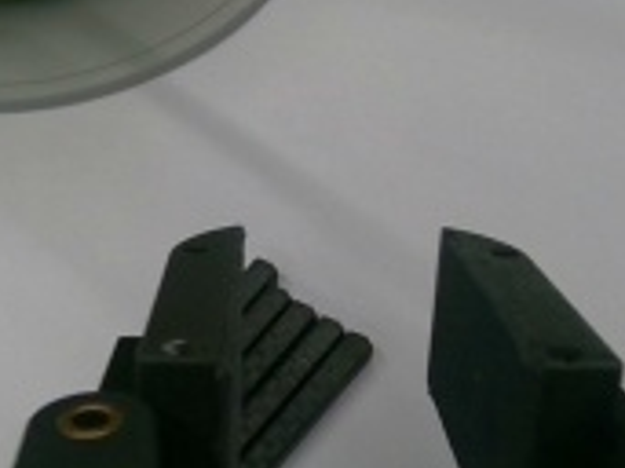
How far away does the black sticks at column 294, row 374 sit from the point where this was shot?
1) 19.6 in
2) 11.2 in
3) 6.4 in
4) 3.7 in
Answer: 3
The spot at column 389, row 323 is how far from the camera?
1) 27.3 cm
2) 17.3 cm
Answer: 2
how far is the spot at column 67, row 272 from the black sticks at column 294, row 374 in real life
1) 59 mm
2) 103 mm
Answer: 1
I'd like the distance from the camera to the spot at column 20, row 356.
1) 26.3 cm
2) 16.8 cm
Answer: 2
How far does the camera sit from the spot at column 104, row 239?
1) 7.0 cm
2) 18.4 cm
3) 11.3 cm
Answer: 2
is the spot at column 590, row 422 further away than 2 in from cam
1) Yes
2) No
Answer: 1
